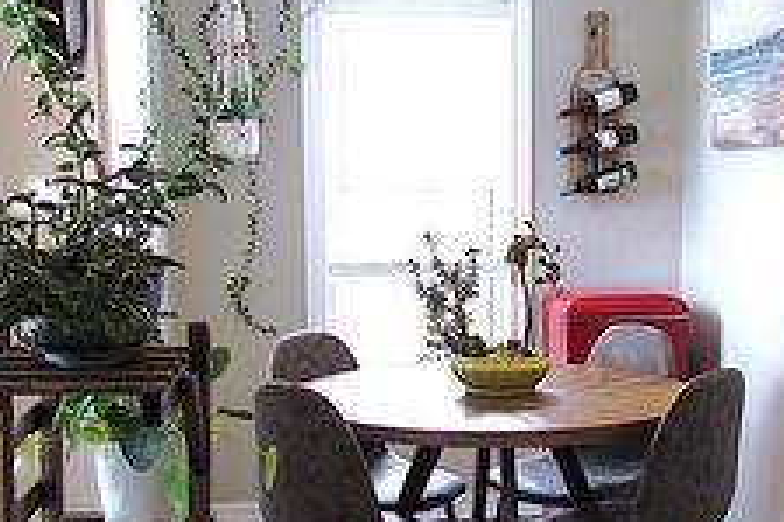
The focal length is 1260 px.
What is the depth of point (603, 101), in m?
4.932
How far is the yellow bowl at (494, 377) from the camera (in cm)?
327.0
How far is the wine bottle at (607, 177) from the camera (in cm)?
498.4
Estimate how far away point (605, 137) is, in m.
4.957
